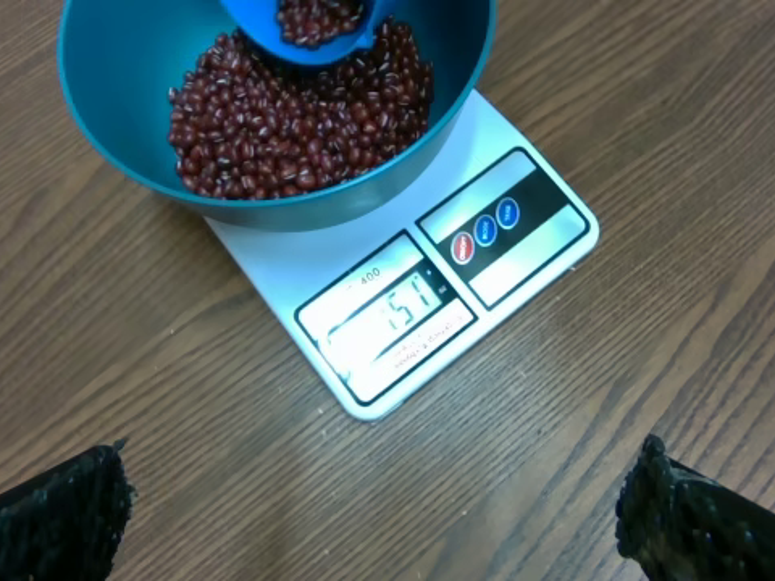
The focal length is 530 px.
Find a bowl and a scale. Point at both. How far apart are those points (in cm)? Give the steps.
Bowl: pixel (133, 42), depth ~ 23.2 cm
Scale: pixel (388, 288), depth ~ 24.8 cm
Gap in the image plane ~ 15.8 cm
Depth gap = 24.8 - 23.2 = 1.6 cm
Straight-line distance = sqrt(gap in the image plane**2 + depth gap**2) = sqrt(15.8**2 + 1.6**2) = 15.9 cm
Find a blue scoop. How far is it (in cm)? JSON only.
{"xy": [352, 41], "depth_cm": 23.6}
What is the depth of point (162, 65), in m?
0.25
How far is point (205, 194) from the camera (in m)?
0.23
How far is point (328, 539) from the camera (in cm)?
23.2
